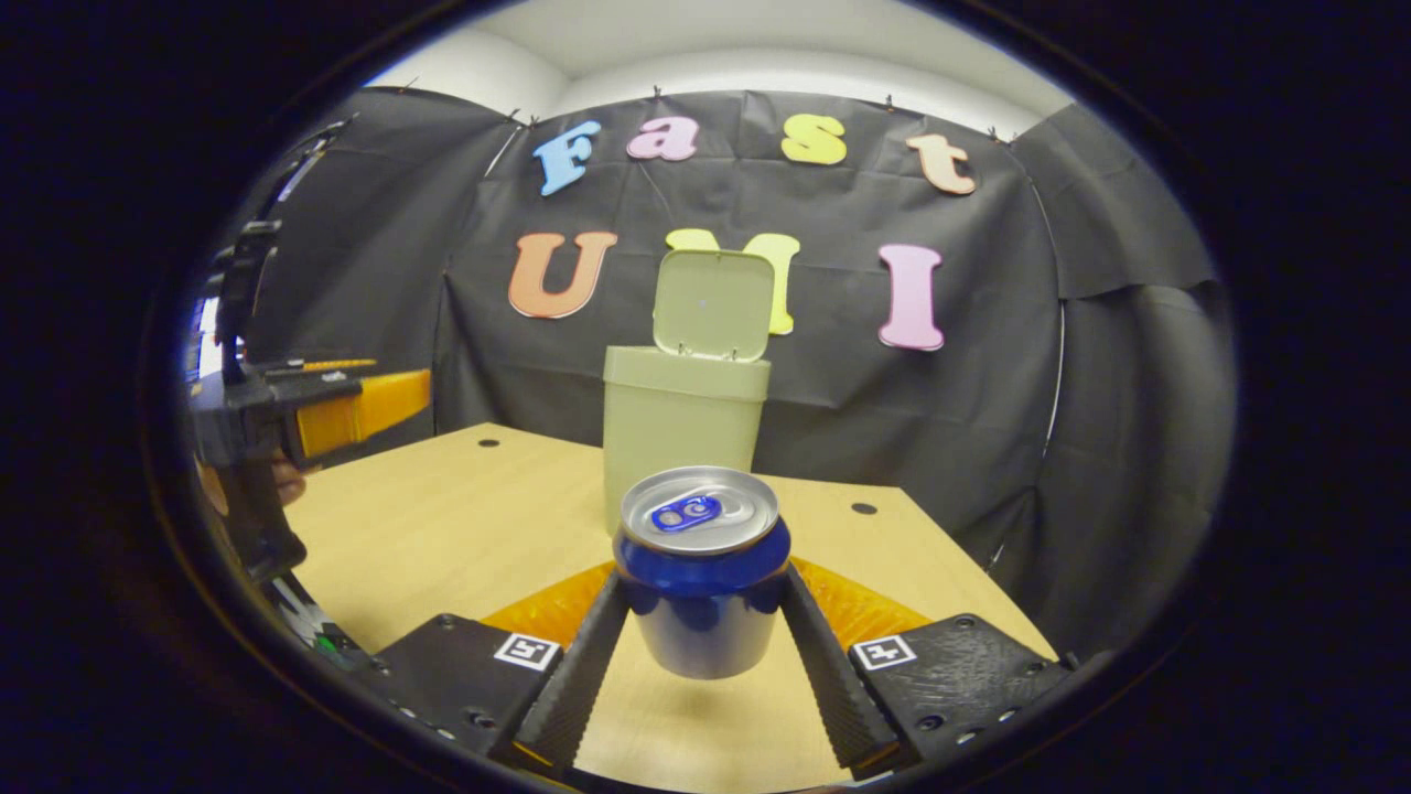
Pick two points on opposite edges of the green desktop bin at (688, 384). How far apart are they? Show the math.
Physical span ~ 18.6 cm
Edge pixels: (606, 390), (765, 396)
Span in pixels = sqrt((765 - 606)**2 + (396 - 390)**2) = 159 px
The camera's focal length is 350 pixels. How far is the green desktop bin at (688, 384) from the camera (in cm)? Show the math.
Distance from the camera = focal length * physical span / span in pixels = 350 * 18.6 / 159 = 40.9 cm
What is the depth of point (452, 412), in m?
0.925
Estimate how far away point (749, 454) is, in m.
0.428
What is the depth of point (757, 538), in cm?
9.9
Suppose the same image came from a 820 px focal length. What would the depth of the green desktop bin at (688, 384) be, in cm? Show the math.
Distance from the camera = focal length * physical span / span in pixels = 820 * 18.6 / 159 = 95.9 cm
